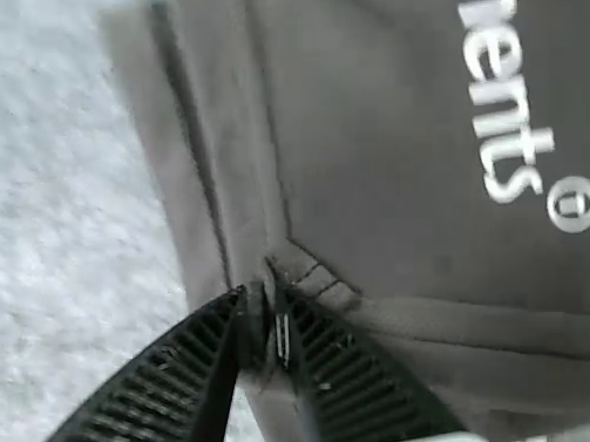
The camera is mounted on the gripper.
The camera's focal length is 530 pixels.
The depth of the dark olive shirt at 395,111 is 13.5 cm.
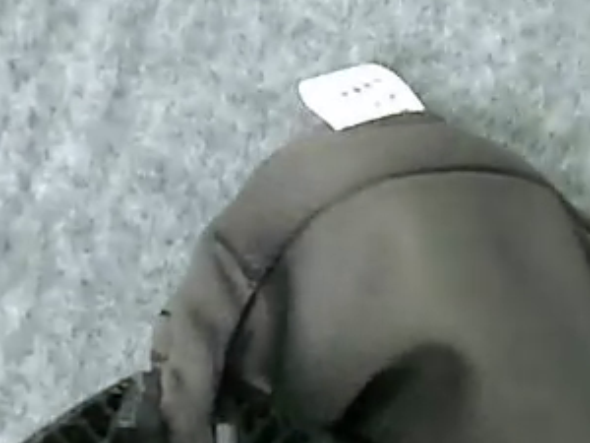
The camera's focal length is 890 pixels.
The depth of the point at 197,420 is 12.5 cm.
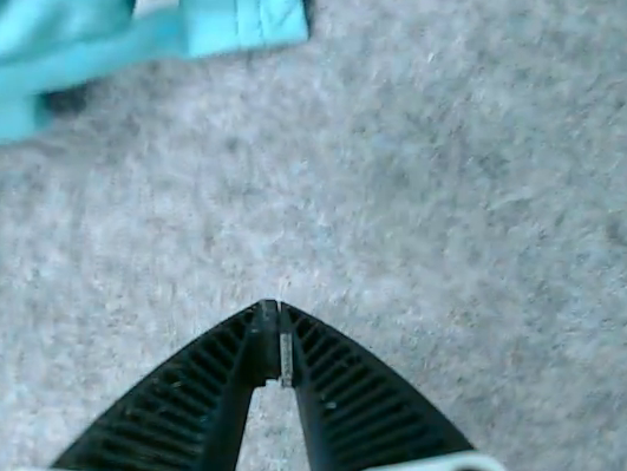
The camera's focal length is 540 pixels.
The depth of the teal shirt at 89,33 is 11.4 cm.
